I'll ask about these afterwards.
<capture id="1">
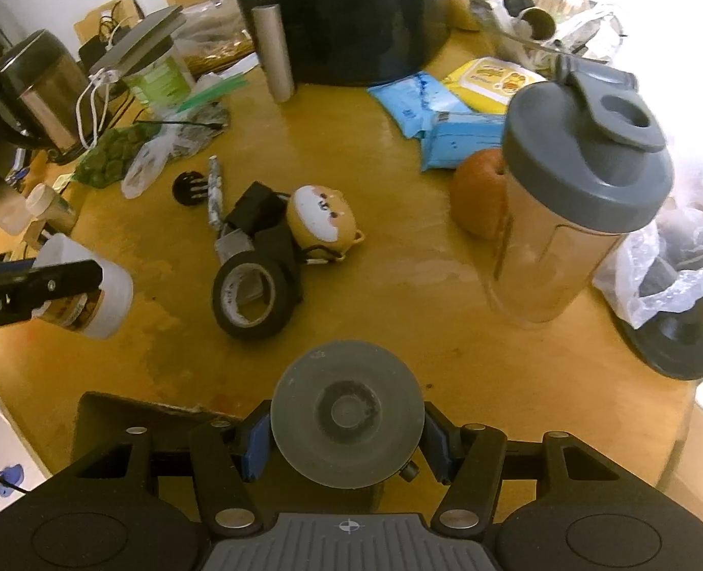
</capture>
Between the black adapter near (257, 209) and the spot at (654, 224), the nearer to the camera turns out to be the spot at (654, 224).
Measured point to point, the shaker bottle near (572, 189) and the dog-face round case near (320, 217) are 205 mm apart.
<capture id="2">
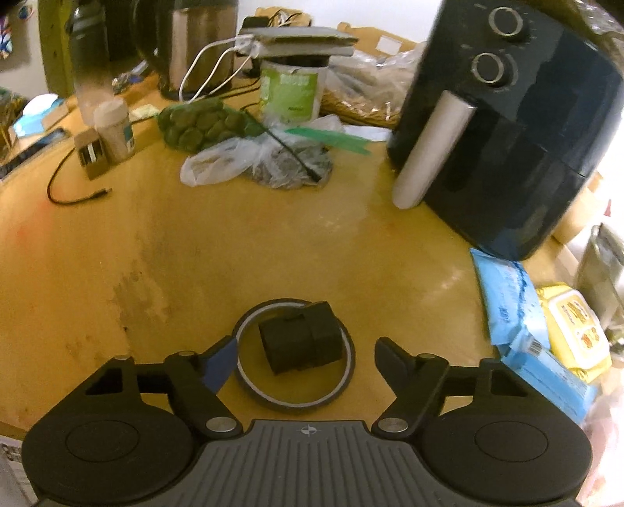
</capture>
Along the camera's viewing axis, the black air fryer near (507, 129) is 205 mm out.
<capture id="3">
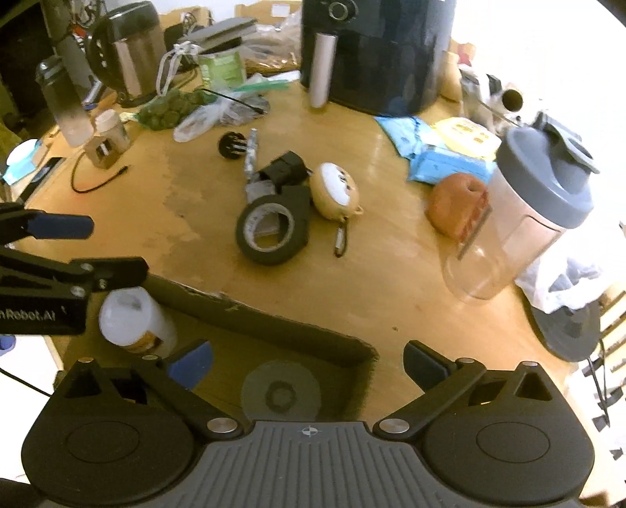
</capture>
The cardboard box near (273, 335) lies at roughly 229 mm from the camera.
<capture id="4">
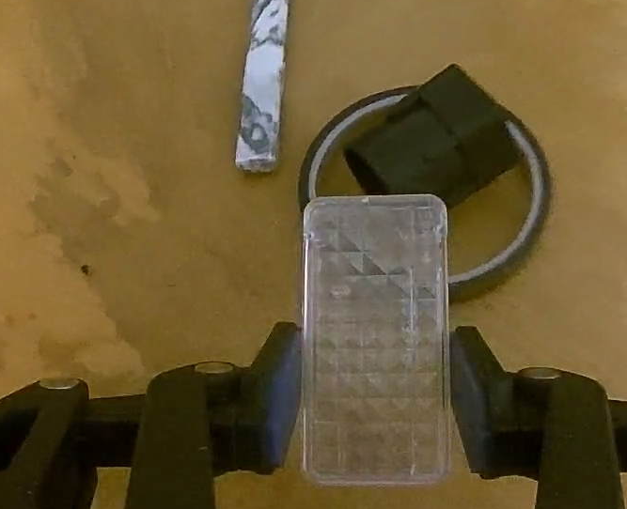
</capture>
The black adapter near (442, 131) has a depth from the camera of 221 mm.
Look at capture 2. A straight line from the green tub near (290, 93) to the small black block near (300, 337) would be 336 mm long.
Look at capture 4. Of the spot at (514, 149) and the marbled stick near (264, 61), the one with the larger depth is the marbled stick near (264, 61).
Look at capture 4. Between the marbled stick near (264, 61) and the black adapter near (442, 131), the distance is 94 mm.
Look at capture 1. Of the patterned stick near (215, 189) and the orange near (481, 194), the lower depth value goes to the orange.
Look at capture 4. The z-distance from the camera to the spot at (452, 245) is 243 mm.
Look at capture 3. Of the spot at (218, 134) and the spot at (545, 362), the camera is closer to the spot at (545, 362).
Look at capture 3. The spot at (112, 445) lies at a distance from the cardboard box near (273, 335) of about 190 mm.
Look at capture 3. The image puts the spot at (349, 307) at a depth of 280 mm.
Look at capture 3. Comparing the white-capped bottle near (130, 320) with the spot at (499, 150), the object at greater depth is the white-capped bottle near (130, 320).
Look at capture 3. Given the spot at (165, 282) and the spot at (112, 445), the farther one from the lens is the spot at (165, 282).
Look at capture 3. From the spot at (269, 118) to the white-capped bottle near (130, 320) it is 400 mm.
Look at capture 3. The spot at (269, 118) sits 452 mm from the camera.
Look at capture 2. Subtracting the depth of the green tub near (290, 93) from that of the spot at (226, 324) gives -138 mm.
